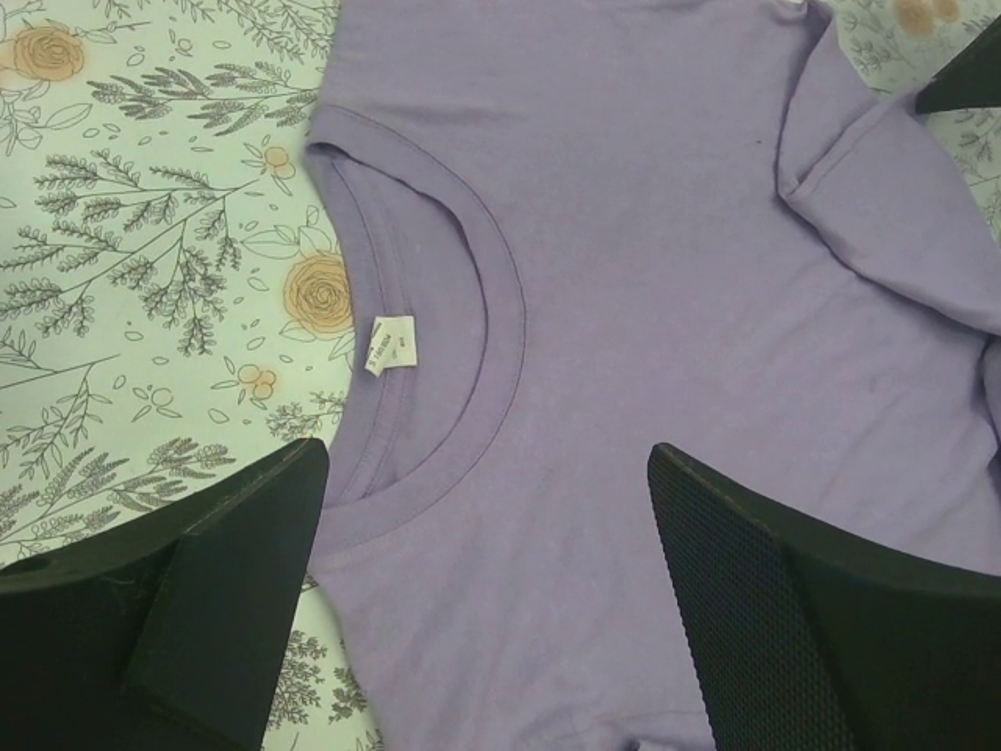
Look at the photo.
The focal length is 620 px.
object width the small white tag = 22 millimetres.
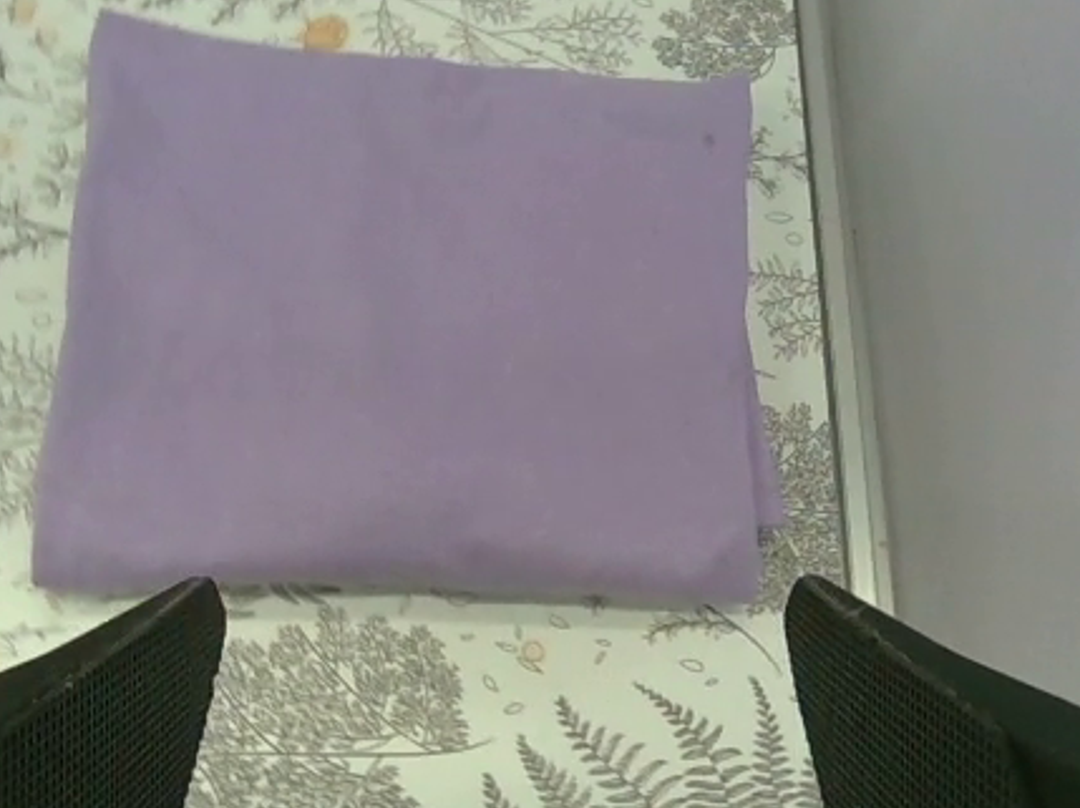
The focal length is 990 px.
object width the purple cloth = 262 millimetres.
